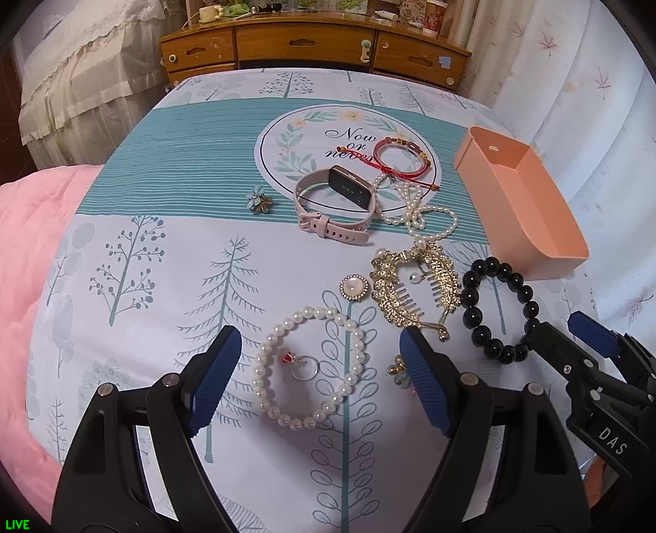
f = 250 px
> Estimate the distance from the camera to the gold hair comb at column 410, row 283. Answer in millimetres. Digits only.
178
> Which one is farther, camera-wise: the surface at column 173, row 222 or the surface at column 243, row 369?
surface at column 173, row 222
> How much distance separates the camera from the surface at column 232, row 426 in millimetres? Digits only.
123
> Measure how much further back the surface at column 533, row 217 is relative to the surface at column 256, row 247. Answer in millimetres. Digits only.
43
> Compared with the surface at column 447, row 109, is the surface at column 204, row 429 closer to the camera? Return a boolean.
True
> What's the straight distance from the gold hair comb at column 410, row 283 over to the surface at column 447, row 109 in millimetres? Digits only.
355
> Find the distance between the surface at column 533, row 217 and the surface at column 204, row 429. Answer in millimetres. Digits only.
391
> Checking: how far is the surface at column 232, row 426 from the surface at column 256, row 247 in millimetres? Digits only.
129
